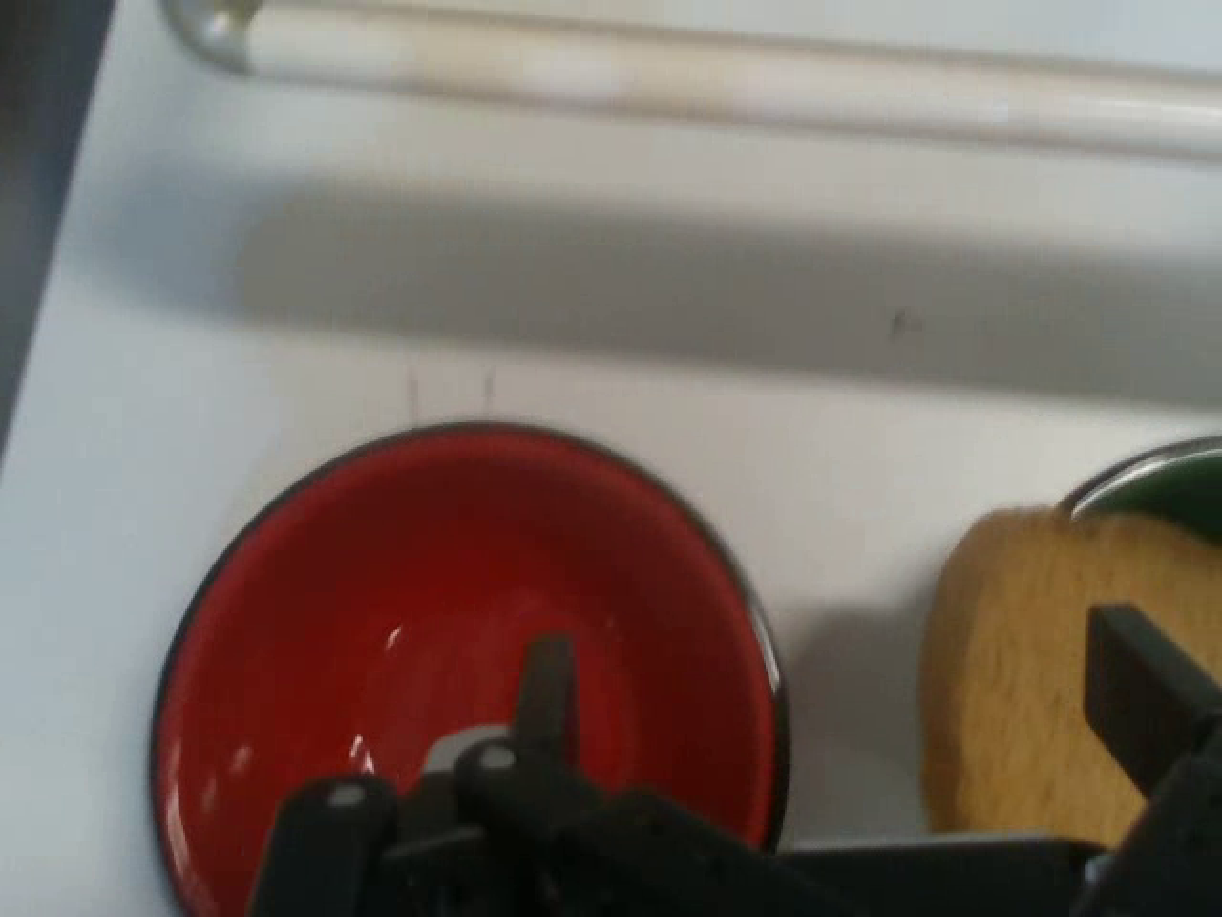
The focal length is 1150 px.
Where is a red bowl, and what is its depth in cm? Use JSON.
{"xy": [459, 650], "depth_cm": 33.9}
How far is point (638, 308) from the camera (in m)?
0.37
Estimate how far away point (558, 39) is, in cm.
25.7
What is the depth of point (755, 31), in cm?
38.7
